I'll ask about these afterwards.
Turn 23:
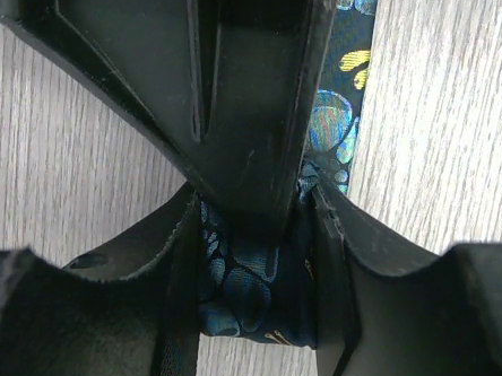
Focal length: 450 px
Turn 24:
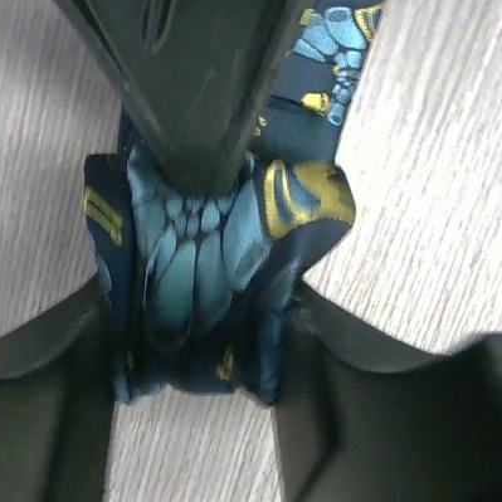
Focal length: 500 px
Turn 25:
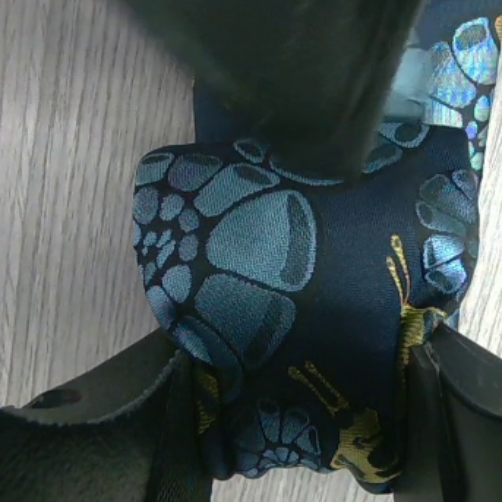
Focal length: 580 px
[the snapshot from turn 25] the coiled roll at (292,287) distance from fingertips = 5.9 cm.
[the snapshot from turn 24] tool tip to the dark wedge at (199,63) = 7.6 cm.
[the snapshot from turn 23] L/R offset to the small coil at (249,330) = 0.3 cm to the left.
